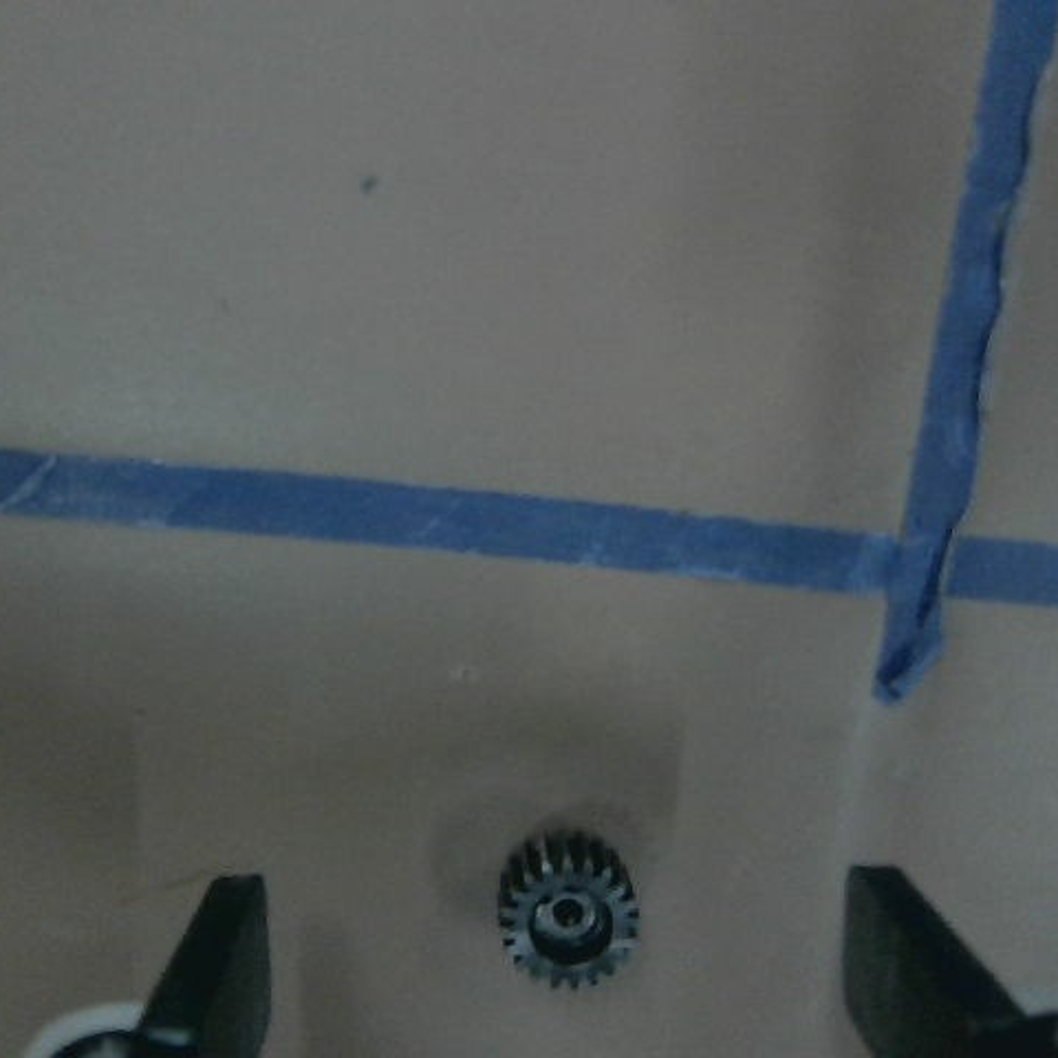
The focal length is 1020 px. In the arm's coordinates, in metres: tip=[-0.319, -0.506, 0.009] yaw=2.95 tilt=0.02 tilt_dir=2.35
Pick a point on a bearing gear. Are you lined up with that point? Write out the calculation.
Bearing gear: at (569, 909)
Going straight down, the gripper lands at: (550, 899)
Gap right in the picture ≈ 0.003 m
Gap up in the picture ≈ -0.001 m
Picture right, in the arm's axes = (cos(yaw), sin(yaw)) = (cos(2.95), sin(2.95)) = (-0.982, 0.190)
Picture up, in the arm's axes = (-sin(yaw), cos(yaw)) = (-0.190, -0.982)
Move = gap right · picture right + gap up · picture up = 0.003 · (-0.982, 0.190) + (-0.001) · (-0.190, -0.982) = (-0.003, 0.002) m
New position = tip + move = (-0.319, -0.506) + (-0.003, 0.002) = (-0.322, -0.504) m
Distance to move = √((-0.003)² + 0.002²) = 0.004 m
Lined up (within 0.02 m)? 0.004 < 0.02, so yes
